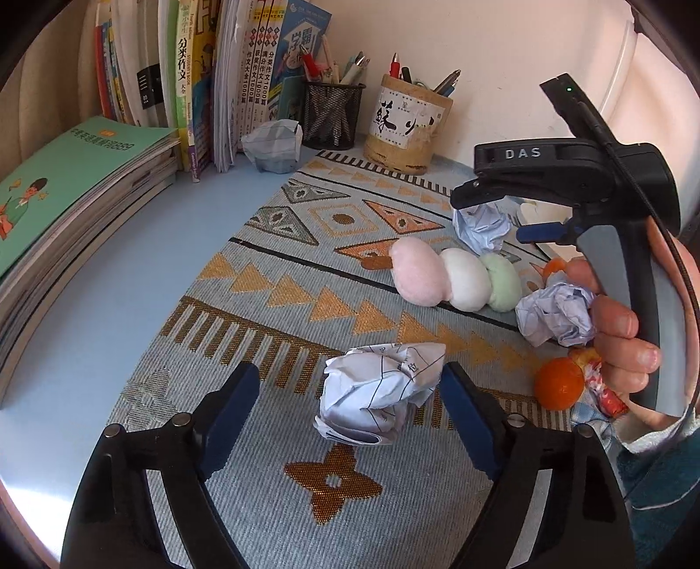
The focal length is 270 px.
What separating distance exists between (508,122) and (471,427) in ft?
1.394

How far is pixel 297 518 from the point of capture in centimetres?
8.5

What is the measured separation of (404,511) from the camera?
0.093 meters

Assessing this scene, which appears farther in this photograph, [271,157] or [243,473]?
[271,157]

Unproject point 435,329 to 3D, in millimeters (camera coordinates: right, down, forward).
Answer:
(57, 24, 168)

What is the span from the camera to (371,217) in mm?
237

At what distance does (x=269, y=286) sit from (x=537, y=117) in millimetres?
442

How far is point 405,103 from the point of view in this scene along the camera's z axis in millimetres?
251

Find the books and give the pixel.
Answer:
(65,197)

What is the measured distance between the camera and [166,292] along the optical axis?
14.4cm

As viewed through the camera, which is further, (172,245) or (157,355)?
(172,245)

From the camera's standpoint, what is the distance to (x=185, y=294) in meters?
0.147

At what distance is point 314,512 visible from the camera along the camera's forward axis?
0.289 ft

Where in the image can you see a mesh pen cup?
(333, 114)

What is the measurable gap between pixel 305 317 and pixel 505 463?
0.416ft

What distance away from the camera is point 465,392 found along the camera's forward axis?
85mm

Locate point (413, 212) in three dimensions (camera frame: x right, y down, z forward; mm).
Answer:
(67, -80, 258)

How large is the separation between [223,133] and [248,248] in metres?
0.147

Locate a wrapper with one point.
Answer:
[604, 394]
